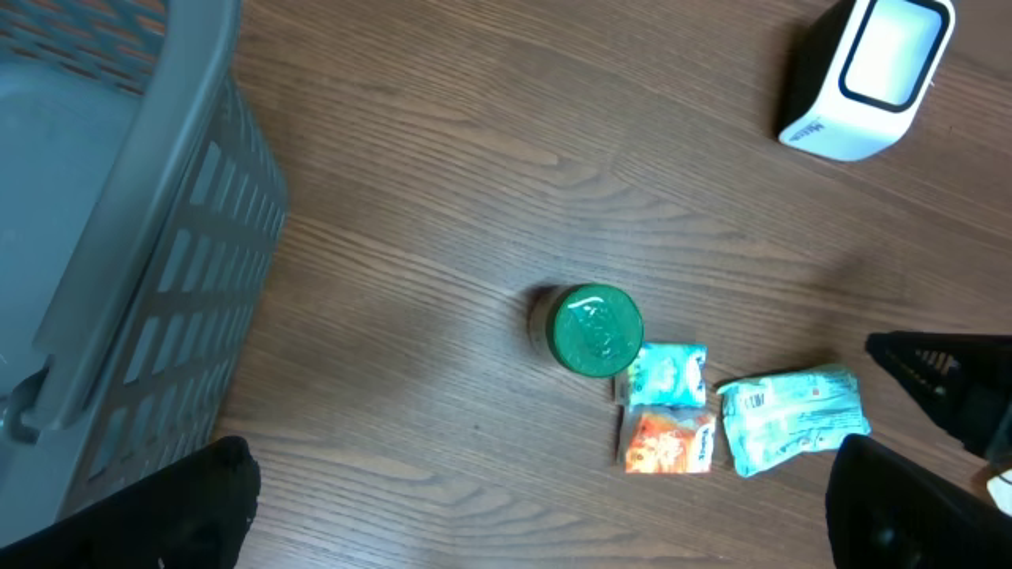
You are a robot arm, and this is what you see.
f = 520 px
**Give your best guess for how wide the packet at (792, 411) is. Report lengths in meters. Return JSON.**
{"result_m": 0.067}

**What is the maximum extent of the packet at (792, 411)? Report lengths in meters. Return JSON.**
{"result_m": 0.124}

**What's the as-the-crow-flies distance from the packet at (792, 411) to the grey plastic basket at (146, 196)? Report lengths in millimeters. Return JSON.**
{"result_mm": 477}

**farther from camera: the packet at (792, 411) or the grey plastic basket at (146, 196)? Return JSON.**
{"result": "packet"}

